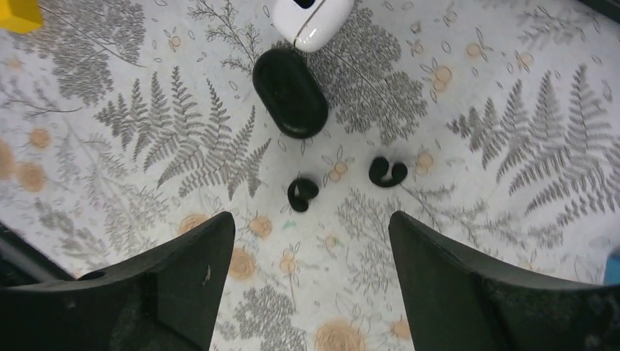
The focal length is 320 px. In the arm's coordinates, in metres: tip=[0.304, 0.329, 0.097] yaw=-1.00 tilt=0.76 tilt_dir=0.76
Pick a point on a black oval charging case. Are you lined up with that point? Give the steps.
Black oval charging case: pixel (290, 93)
Where the gripper would land if lowered vertically: (334, 187)
Offset right in the picture ≈ -0.027 m
Offset up in the picture ≈ 0.067 m
Picture right, in the arm's axes = (cos(yaw), sin(yaw)) = (cos(-1.00), sin(-1.00)) = (0.540, -0.841)
Picture up, in the arm's axes = (-sin(yaw), cos(yaw)) = (0.841, 0.540)
Move = offset right × picture right + offset up × picture up = -0.027 × (0.540, -0.841) + 0.067 × (0.841, 0.540) = (0.042, 0.059) m
Target = tip + move = (0.304, 0.329) + (0.042, 0.059) = (0.346, 0.388) m
Distance to move = √(0.042² + 0.059²) = 0.072 m
Lined up (within 0.02 m)? 0.072 ≥ 0.02, so no
